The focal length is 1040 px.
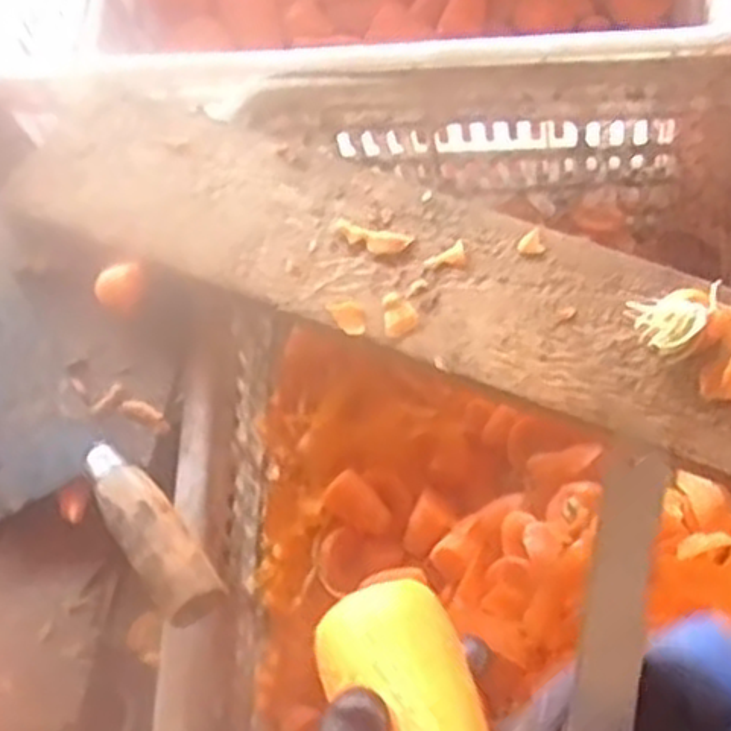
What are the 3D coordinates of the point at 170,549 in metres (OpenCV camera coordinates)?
(-0.091, 0.087, 0.506)

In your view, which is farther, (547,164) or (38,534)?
(547,164)

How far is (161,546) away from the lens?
0.507 m

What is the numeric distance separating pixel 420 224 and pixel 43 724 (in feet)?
1.037

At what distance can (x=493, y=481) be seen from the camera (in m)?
0.650

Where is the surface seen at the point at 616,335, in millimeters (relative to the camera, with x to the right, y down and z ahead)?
(131, -16, 530)

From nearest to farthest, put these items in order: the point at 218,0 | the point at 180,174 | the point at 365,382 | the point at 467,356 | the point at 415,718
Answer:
the point at 415,718
the point at 467,356
the point at 180,174
the point at 365,382
the point at 218,0

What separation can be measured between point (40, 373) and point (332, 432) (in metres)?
0.182

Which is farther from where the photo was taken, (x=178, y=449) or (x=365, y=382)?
(x=365, y=382)

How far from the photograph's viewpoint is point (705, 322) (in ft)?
1.684

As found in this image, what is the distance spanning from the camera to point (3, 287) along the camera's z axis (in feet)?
2.030

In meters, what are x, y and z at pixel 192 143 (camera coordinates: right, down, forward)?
(-0.098, -0.128, 0.622)

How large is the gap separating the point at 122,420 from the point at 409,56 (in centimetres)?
27.9

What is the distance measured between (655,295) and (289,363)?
26.4cm

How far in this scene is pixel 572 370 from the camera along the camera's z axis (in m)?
0.529

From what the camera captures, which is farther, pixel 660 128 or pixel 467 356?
pixel 660 128

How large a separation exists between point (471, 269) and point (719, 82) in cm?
20.7

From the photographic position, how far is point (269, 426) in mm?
693

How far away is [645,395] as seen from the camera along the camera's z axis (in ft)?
1.699

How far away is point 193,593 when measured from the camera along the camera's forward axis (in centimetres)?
49.8

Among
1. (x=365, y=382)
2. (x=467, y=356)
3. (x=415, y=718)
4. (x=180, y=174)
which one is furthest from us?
(x=365, y=382)

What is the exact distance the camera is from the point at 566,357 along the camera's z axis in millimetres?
532

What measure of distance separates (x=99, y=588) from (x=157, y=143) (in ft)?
0.841
